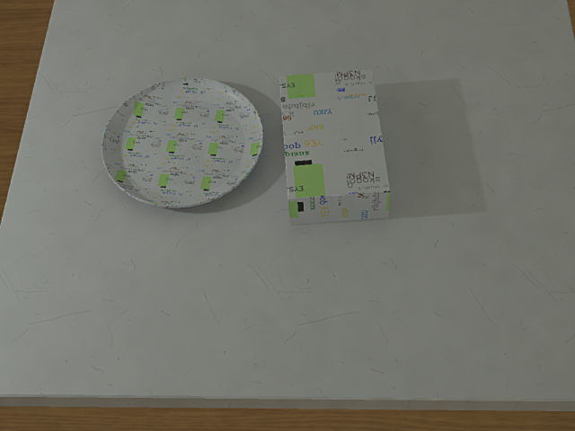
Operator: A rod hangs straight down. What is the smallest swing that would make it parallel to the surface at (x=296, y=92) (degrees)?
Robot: 90°
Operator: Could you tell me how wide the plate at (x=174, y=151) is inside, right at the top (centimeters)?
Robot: 19.3cm
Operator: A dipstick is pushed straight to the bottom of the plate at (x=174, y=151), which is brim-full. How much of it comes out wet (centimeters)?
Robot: 1.6cm
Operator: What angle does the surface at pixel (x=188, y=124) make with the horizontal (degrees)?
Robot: 0°
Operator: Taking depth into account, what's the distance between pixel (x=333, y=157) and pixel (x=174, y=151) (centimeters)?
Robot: 20.5cm
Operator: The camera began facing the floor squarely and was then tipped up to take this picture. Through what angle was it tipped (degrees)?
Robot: 34°
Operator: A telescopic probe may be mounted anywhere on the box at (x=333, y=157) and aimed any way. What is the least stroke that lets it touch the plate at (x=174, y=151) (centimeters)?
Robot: 2.4cm
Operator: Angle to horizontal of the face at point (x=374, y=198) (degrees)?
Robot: 90°
